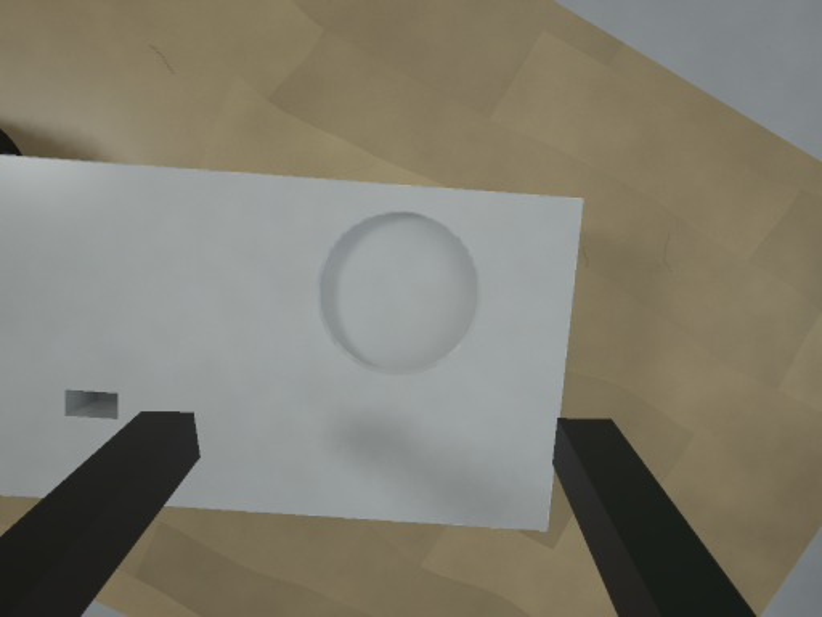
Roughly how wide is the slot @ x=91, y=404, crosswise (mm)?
8

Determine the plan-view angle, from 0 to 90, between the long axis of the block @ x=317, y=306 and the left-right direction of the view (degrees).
4

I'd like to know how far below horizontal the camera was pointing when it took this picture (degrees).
84

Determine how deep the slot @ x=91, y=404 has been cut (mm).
16

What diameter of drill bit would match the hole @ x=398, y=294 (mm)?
51

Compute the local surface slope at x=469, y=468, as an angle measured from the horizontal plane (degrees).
0

